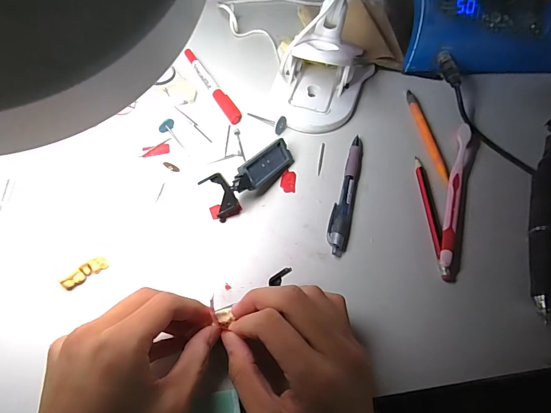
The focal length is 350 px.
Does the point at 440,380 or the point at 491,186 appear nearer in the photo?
the point at 440,380

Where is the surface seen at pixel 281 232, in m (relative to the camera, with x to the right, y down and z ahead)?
(0.005, 0.024, 0.331)

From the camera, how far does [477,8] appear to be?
0.427 metres

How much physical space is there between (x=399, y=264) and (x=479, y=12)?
12.48 inches

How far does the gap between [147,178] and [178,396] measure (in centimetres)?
21.1

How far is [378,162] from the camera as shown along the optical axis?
38.3cm

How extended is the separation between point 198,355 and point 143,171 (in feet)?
0.654

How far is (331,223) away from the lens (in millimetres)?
334

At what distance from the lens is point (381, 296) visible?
308 mm

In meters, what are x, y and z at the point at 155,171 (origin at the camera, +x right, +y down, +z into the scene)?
(-0.122, -0.036, 0.350)

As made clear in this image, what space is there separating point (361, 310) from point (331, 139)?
18.3 centimetres

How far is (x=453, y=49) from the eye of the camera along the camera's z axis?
1.434ft

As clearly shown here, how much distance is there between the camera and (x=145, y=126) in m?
0.379

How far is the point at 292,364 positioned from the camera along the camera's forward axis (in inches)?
8.16

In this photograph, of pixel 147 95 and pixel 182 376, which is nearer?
pixel 182 376

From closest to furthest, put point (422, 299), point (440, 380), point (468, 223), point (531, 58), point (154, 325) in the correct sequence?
point (154, 325)
point (440, 380)
point (422, 299)
point (468, 223)
point (531, 58)

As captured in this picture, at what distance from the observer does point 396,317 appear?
302 mm

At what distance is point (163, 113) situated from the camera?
39.4cm

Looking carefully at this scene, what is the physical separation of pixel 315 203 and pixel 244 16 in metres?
0.318

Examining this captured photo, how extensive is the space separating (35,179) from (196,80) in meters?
0.210

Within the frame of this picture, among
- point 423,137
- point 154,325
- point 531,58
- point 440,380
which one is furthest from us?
point 531,58

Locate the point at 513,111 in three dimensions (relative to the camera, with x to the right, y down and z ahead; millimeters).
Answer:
(275, -111, 442)

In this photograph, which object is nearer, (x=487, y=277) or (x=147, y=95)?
(x=487, y=277)
